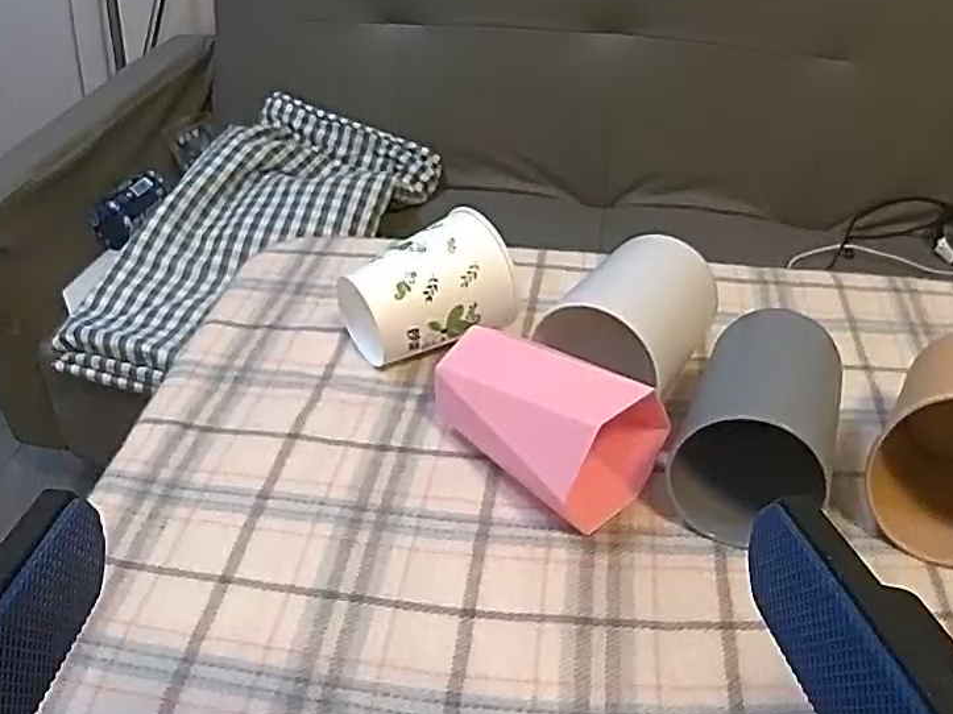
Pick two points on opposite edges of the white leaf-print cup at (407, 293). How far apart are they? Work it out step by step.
Physical span ≈ 9.5 cm
Edges: (342, 318), (510, 256)
Apparent span = √((510 − 342)² + (318 − 256)²) = 179 px
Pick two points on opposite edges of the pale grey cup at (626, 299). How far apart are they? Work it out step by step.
Physical span ≈ 6.7 cm
Edges: (582, 279), (707, 335)
Apparent span = √((707 − 582)² + (335 − 279)²) = 137 px
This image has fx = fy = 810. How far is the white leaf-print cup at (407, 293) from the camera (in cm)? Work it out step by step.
Distance = focal length × physical span / apparent span = 810 × 9.5 / 179 = 43.0 cm
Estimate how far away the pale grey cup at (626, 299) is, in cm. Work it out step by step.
Distance = focal length × physical span / apparent span = 810 × 6.7 / 137 = 39.6 cm
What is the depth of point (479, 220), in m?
0.441
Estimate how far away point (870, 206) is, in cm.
99.3
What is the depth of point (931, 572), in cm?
29.2
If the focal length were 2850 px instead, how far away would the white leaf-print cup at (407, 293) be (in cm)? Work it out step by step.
Distance = focal length × physical span / apparent span = 2850 × 9.5 / 179 = 151.3 cm
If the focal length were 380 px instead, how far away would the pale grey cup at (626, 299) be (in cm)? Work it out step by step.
Distance = focal length × physical span / apparent span = 380 × 6.7 / 137 = 18.6 cm
